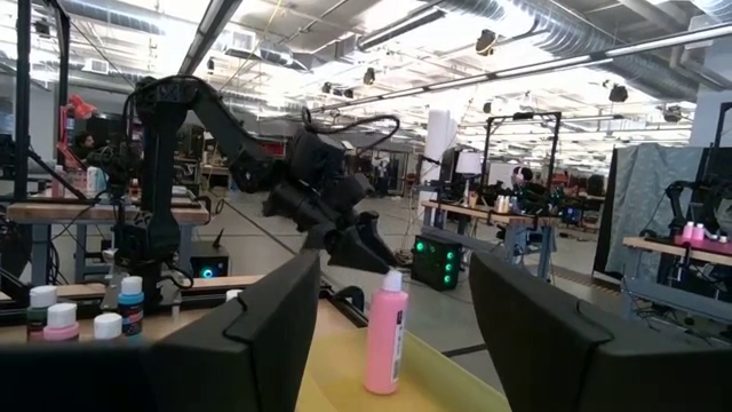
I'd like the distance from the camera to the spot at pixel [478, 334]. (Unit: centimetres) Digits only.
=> 277
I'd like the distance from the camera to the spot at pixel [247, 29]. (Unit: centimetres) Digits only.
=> 514
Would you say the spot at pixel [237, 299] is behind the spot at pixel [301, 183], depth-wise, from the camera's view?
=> No
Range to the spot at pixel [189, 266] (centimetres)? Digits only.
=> 209
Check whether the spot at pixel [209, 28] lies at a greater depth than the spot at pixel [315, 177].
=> Yes
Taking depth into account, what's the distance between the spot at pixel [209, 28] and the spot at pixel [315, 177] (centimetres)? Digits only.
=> 391
